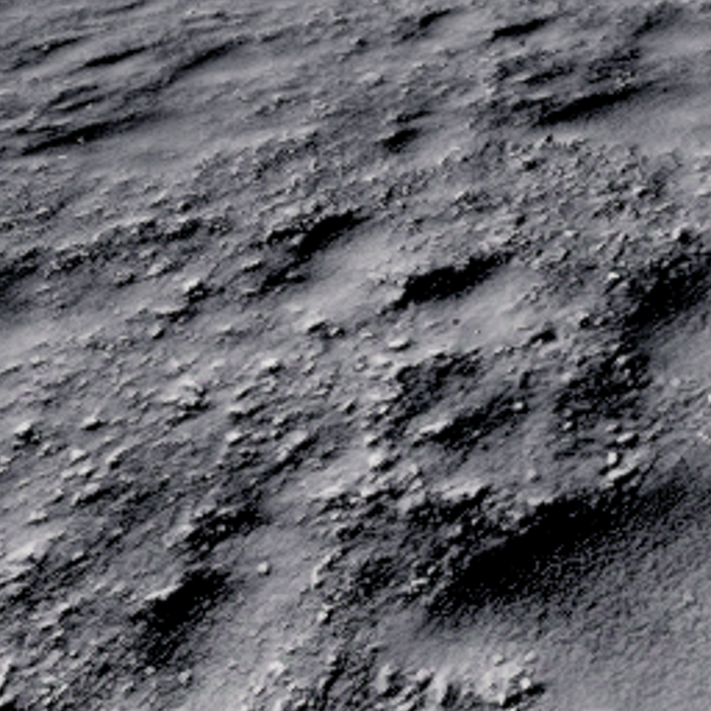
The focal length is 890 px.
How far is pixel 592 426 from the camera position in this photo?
3726 millimetres

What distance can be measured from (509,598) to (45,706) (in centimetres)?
165

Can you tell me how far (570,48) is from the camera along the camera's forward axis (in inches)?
290

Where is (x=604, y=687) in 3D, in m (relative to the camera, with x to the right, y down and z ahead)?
(0.80, 1.06, 2.79)

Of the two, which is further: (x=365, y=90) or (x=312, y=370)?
(x=365, y=90)

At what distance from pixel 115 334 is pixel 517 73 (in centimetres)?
402

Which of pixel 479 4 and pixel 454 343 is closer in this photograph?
pixel 454 343

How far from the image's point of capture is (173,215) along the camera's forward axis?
6.09m

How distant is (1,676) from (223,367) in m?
1.79

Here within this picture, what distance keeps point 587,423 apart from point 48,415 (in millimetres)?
2621

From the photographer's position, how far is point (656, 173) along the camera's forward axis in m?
5.40

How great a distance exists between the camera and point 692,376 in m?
3.86

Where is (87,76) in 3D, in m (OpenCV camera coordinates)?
(-2.58, -2.71, 8.81)

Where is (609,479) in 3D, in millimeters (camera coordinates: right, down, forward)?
(1014, 490, 3472)

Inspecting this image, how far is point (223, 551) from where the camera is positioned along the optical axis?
11.7 feet

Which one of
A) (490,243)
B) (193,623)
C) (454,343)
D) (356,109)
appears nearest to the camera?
(193,623)

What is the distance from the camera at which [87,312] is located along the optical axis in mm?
5259

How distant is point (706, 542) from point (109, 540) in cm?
235

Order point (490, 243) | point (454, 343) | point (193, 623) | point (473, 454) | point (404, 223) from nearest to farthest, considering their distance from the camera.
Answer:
point (193, 623)
point (473, 454)
point (454, 343)
point (490, 243)
point (404, 223)

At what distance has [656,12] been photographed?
7.73 meters

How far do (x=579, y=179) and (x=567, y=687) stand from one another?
3.54 m

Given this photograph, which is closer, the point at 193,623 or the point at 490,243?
the point at 193,623

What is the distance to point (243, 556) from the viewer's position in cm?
352
